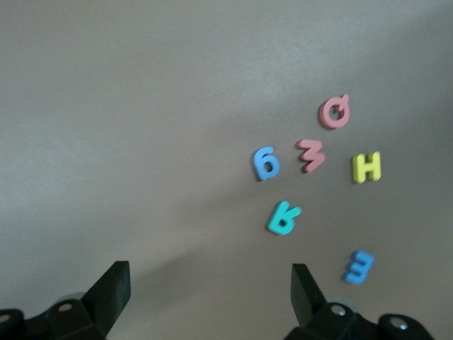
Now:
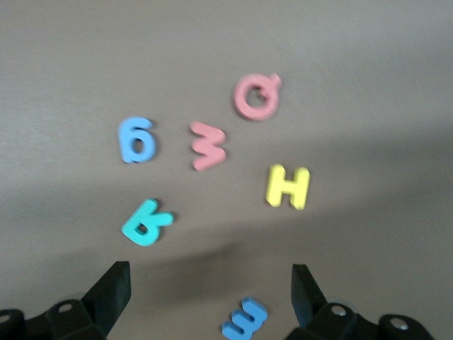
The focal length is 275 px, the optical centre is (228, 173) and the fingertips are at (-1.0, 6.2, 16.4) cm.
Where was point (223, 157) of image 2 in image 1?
[322, 159]
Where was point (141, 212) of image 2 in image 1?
[280, 211]
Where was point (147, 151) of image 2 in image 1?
[275, 169]
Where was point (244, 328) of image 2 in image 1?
[361, 271]
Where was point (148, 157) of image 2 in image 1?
[276, 172]
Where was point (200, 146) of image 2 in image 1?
[307, 155]
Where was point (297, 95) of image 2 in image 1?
[359, 103]
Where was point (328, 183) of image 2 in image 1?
[391, 157]
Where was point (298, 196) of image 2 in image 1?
[375, 171]
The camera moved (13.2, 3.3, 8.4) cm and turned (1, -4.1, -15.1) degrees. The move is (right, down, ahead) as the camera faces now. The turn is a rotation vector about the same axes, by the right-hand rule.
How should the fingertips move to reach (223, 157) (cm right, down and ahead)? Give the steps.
Match in image 1: (322, 159)
Lens distortion: small
With the camera's turn undone = (322, 159) rotated by (-1, 4.1, 15.1) degrees = (344, 192)
Parallax in x = 344 − 223 = 121 px
Pixels from centre = 344 − 228 = 116 px
Depth = (focal length × move right − pixels from centre × move ahead) / parallax = (275 × 13.2 − 116 × 8.4) / 121 = (3630 − 974.4) / 121 = 2655.6 / 121 = 21.9 cm
Right of the camera = (x − centre x) × depth / focal length = (223 − 228) × 21.9 / 275 = -0.4 cm
Down from the camera = (y − centre y) × depth / focal length = (157 − 173) × 21.9 / 275 = -1.3 cm
From the fingertips = (right, down, depth) − fingertips = (-0.4, -1.3, 21.9) − (-1.0, 6.2, 16.4) = (0.6, -7.5, 5.5) cm
Is that point where the fingertips would close? no
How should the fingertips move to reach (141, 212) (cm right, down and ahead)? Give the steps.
Match in image 1: (280, 211)
Lens distortion: small
With the camera's turn undone = (280, 211) rotated by (-1, 4.1, 15.1) degrees = (288, 232)
Parallax in x = 288 − 141 = 147 px
Pixels from centre = 288 − 228 = 60 px
Depth = (focal length × move right − pixels from centre × move ahead) / parallax = (275 × 13.2 − 60 × 8.4) / 147 = (3630 − 504) / 147 = 3126 / 147 = 21.3 cm
Right of the camera = (x − centre x) × depth / focal length = (141 − 228) × 21.3 / 275 = -6.7 cm
Down from the camera = (y − centre y) × depth / focal length = (212 − 173) × 21.3 / 275 = 3.0 cm
From the fingertips = (right, down, depth) − fingertips = (-6.7, 3.0, 21.3) − (-1.0, 6.2, 16.4) = (-5.7, -3.2, 4.9) cm
Is that point where the fingertips would close? no
